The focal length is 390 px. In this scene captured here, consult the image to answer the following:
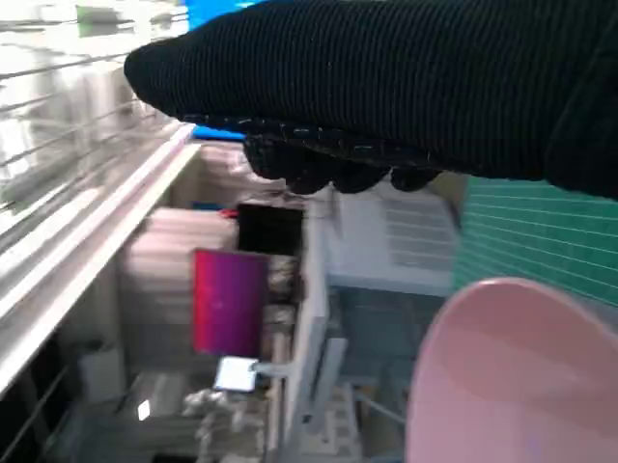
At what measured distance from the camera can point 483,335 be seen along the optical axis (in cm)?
21.9

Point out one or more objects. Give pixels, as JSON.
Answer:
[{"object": "glove", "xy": [386, 87]}]

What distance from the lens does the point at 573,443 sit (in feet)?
0.642

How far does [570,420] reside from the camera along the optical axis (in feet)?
0.647

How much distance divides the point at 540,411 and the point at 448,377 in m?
0.051

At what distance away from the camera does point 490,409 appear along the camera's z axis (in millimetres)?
233

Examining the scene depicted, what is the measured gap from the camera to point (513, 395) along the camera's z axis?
0.224 metres

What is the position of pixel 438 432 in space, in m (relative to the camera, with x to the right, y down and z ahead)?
(0.083, 0.129, 0.246)

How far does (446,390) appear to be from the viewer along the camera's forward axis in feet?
0.810

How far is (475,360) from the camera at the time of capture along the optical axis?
0.232 metres

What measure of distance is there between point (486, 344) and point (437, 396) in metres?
0.052

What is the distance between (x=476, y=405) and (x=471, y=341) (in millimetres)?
44

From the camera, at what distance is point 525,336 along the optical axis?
20.0 cm

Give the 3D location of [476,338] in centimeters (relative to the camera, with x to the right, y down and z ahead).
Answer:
(9.7, 6.2, 22.4)
